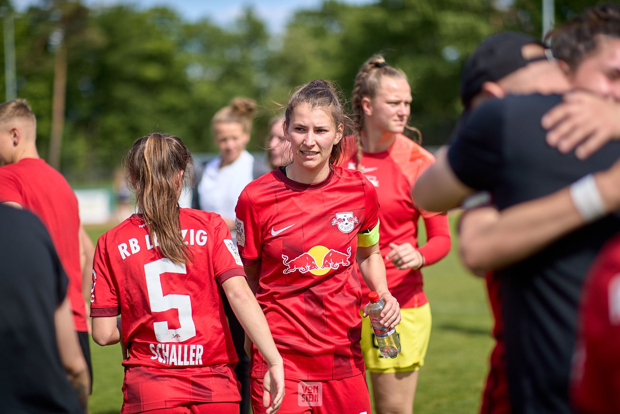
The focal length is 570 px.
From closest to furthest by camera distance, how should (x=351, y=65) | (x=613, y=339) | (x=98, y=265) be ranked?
(x=613, y=339), (x=98, y=265), (x=351, y=65)

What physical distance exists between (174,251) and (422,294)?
6.44 ft

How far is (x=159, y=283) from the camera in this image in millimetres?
2686

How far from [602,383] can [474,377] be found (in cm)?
538

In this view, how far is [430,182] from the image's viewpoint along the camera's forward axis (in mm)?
1785

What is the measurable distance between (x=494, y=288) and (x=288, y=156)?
1758mm

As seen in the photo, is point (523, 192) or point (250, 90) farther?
point (250, 90)

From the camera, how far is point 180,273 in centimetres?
270

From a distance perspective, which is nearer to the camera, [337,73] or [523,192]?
[523,192]

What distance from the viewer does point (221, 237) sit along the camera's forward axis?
2.78 meters

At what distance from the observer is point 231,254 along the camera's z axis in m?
2.74

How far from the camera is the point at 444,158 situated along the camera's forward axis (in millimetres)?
1729

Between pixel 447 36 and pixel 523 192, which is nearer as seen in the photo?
pixel 523 192

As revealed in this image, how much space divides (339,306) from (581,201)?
173 centimetres

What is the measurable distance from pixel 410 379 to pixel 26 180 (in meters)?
2.73

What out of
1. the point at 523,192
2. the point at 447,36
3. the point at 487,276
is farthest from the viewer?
the point at 447,36

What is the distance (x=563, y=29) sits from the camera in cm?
175

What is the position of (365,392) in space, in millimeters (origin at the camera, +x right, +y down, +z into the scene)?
(296, 995, 3055)

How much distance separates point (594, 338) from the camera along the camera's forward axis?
116 cm

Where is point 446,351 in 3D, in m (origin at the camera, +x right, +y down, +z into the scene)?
(1.73, 1.83, 7.21)

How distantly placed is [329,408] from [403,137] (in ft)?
6.73

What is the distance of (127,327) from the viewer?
2.76 m

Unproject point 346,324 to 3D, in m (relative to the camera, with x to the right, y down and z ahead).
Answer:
(0.19, 0.62, 3.03)
